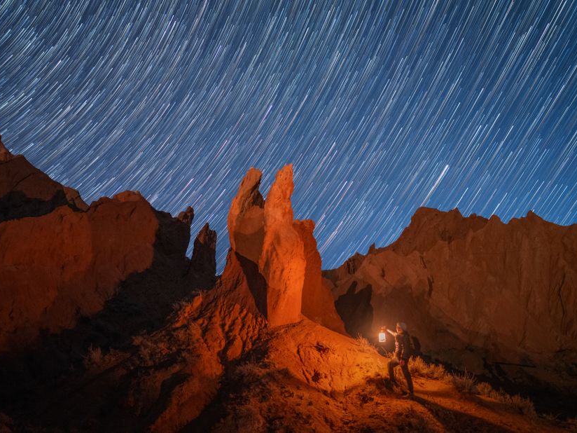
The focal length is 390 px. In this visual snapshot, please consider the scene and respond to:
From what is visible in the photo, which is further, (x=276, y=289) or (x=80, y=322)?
(x=80, y=322)

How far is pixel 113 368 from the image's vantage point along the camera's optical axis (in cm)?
1211

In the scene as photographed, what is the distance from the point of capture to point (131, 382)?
428 inches

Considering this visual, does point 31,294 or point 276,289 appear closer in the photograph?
point 276,289

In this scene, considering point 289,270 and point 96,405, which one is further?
point 289,270

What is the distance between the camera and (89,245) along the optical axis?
2634 cm

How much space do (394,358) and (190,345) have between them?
21.0 feet

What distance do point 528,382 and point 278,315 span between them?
22131mm

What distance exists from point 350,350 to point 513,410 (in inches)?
200

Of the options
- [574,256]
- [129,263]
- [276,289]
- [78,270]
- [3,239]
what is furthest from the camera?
[574,256]

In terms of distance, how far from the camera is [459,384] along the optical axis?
1425 centimetres

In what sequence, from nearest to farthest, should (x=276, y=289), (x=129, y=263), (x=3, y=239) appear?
(x=276, y=289)
(x=3, y=239)
(x=129, y=263)

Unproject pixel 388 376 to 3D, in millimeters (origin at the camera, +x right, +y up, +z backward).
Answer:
(3156, -5118, -12694)

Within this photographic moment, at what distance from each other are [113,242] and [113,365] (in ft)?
63.0

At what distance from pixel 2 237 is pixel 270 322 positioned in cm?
1525

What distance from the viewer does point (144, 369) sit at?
37.5 feet

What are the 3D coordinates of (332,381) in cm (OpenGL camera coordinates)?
(135, -513, -1223)

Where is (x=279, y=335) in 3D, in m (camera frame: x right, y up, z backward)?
(-0.35, -4.10, -13.46)

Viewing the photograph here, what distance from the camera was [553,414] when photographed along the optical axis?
17.6 meters

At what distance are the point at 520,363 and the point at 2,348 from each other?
3268cm

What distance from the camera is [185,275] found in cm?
3288

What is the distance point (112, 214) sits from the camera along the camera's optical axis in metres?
31.6

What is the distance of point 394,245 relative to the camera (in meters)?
47.2
